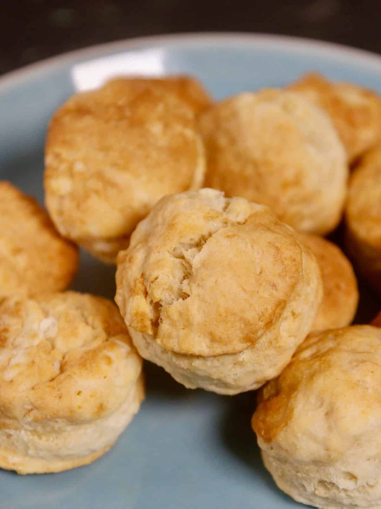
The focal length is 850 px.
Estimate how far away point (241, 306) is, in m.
0.210
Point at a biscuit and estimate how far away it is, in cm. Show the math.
Position in the image: (217, 291)
Edges: (138, 225), (292, 353)
Size in the image = √((292 − 138)² + (353 − 225)²) = 200 px
True size ≈ 5.1 cm
Distance from the camera = focal length × true size / size in the image = 850 × 5.1 / 200 = 21.7 cm
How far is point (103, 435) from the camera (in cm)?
23.3
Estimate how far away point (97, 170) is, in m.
0.249
